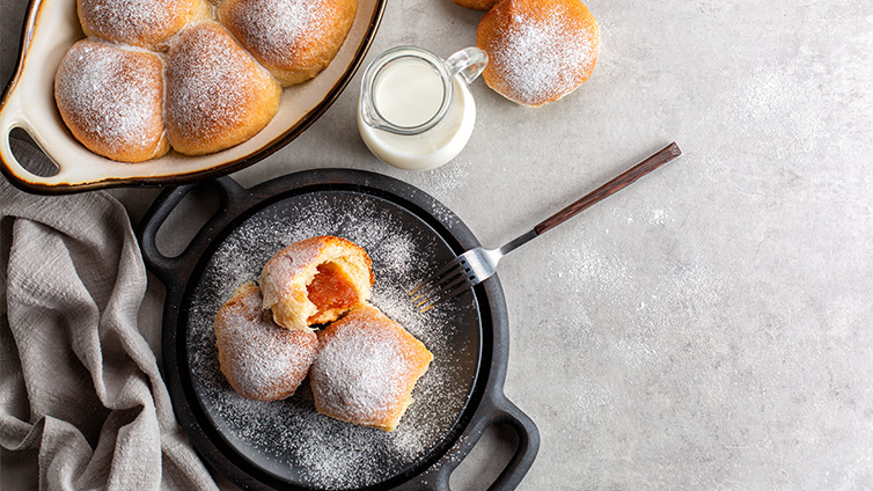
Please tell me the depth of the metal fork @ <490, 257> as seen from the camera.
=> 59.8 centimeters.
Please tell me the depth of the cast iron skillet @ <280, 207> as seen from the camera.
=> 60.6 centimeters.
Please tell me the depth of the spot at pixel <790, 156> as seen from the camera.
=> 62.9 centimeters.
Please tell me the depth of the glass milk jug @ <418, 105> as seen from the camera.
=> 57.3 centimeters.
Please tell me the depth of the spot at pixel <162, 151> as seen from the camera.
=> 53.9 centimeters.
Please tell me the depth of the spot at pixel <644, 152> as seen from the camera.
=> 62.6 centimeters.
